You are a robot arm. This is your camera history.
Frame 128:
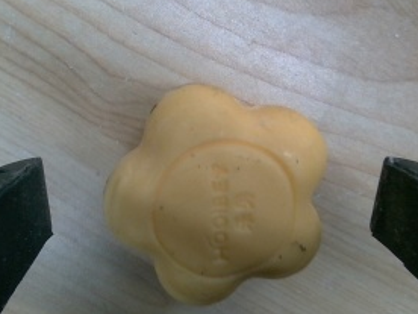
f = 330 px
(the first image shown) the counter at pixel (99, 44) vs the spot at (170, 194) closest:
the spot at (170, 194)
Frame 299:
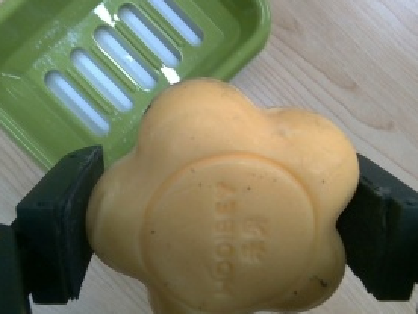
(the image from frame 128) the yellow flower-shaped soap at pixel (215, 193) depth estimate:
8.5 centimetres
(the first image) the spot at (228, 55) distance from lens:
11.2 centimetres
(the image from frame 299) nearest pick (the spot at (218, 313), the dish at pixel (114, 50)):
the spot at (218, 313)
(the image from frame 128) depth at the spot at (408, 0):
11.6 centimetres
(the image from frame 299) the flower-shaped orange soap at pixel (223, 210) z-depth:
6.5 centimetres
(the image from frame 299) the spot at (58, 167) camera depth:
8.2 centimetres
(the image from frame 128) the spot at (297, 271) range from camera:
9.5 centimetres
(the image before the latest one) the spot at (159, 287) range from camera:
12.8 centimetres
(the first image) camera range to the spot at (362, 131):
12.3 centimetres
